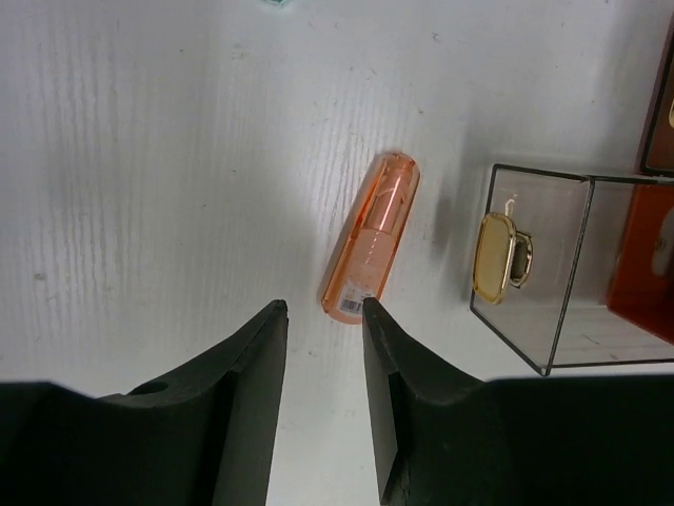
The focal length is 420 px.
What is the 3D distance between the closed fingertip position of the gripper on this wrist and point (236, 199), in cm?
7.5

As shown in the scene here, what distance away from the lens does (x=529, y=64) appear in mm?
198

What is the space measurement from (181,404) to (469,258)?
0.187 meters

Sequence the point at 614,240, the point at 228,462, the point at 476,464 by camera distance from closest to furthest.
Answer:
the point at 476,464, the point at 228,462, the point at 614,240

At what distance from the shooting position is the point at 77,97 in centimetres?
16.9

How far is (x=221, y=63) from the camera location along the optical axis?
17.5 centimetres

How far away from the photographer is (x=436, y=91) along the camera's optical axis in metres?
0.194

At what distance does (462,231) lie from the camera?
21.6 cm

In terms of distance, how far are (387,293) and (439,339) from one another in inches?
1.71

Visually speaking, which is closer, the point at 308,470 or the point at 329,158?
the point at 329,158

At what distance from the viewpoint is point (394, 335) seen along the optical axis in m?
0.107

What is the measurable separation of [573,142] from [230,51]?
0.174 m

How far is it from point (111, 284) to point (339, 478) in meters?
0.170

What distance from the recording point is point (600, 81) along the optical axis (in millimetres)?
206

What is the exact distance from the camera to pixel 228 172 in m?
0.188

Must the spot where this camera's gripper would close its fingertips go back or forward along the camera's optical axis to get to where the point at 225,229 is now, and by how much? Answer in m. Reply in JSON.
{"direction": "forward", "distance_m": 0.046}

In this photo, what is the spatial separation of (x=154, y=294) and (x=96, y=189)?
0.176 feet

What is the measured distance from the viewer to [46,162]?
6.86 inches

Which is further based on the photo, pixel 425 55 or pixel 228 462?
pixel 425 55

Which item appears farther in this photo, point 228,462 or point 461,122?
point 461,122

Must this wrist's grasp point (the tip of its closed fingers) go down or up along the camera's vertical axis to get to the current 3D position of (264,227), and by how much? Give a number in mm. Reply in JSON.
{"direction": "up", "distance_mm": 33}

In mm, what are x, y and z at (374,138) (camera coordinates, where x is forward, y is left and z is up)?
(195, -17, 55)

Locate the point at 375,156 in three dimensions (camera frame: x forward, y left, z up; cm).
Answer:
(19.8, -1.7, 4.7)

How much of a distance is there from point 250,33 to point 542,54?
13.7cm

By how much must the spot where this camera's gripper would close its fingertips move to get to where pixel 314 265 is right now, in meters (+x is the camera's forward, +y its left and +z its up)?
(0.058, 0.007, 0.015)

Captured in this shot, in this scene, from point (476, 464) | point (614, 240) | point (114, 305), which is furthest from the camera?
point (614, 240)

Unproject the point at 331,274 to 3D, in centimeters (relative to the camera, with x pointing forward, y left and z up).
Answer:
(21.0, 0.4, -0.9)
